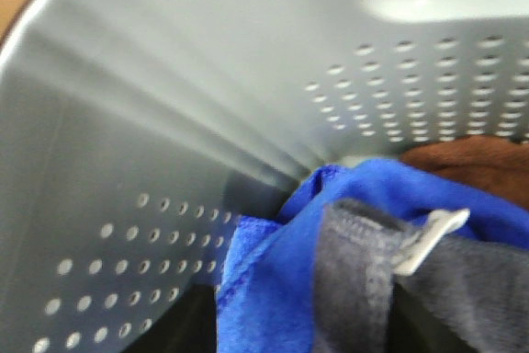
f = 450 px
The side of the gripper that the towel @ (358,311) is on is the right.
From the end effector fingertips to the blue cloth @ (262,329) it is 26 millimetres.
